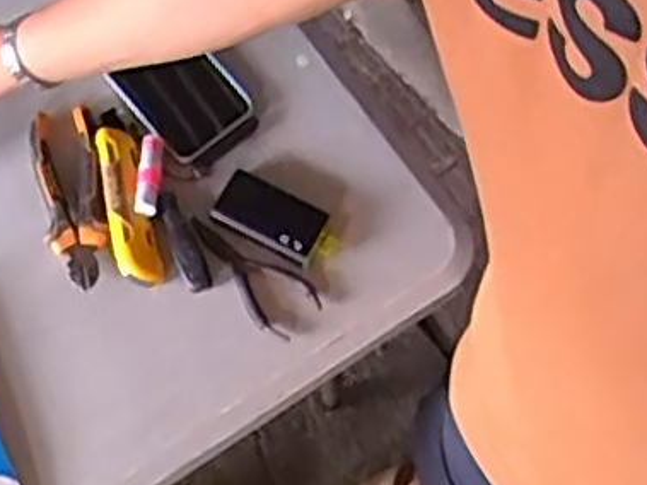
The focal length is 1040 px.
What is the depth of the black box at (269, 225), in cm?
78.6
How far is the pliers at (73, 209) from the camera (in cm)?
79.6
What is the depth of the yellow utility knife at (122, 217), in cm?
78.4
